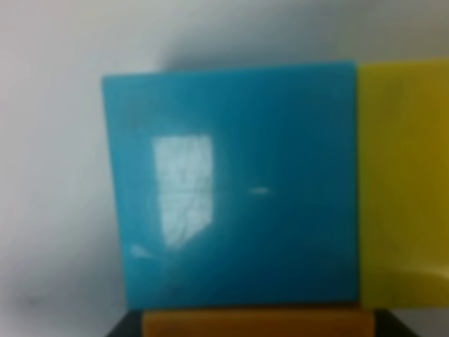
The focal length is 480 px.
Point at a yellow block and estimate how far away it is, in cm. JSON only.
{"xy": [421, 107], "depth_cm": 8.5}
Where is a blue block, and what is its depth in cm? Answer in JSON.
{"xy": [234, 161], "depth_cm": 8.6}
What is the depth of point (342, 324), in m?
0.09
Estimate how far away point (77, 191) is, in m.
0.12
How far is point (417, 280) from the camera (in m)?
0.09
